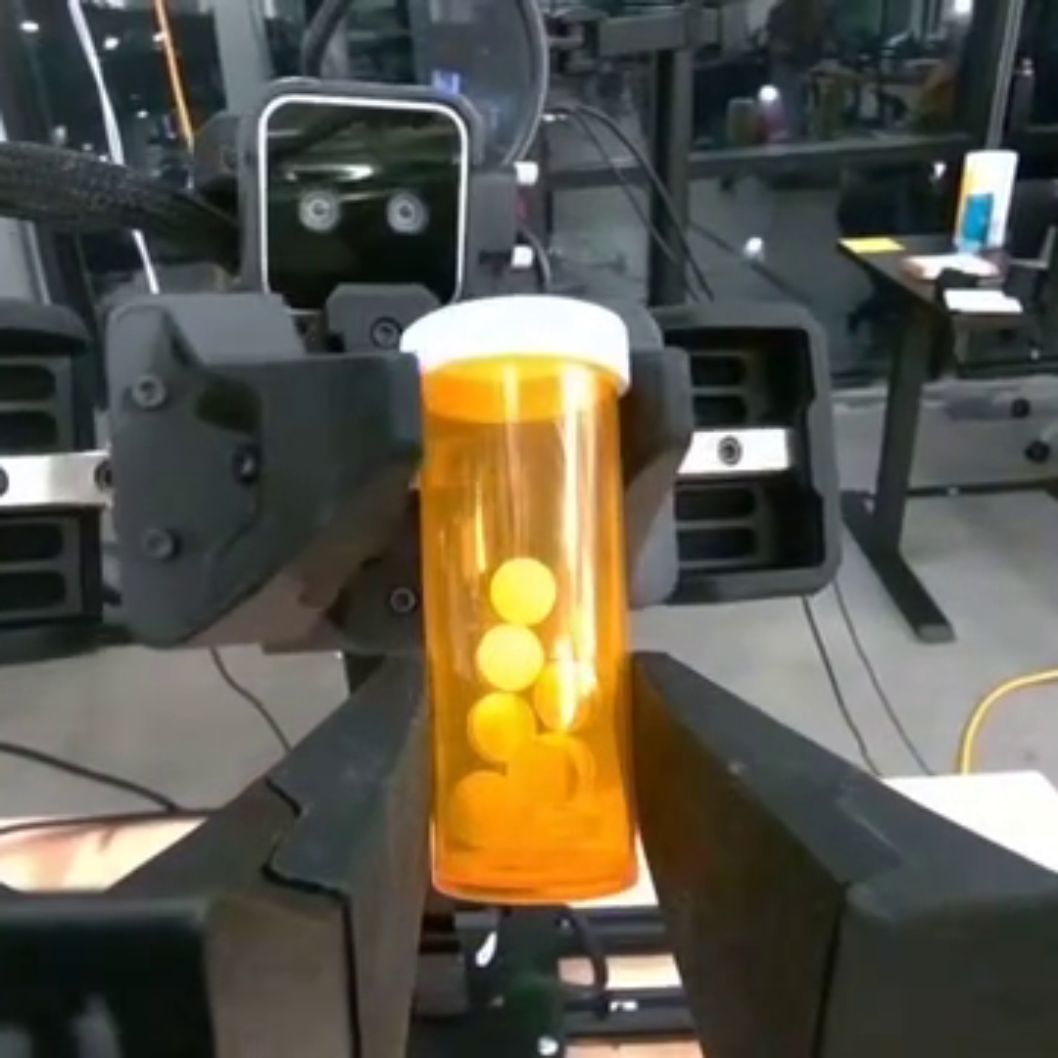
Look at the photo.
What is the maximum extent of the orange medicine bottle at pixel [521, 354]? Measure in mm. 65
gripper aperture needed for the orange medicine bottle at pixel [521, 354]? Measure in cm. 2
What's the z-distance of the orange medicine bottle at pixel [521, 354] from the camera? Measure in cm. 11
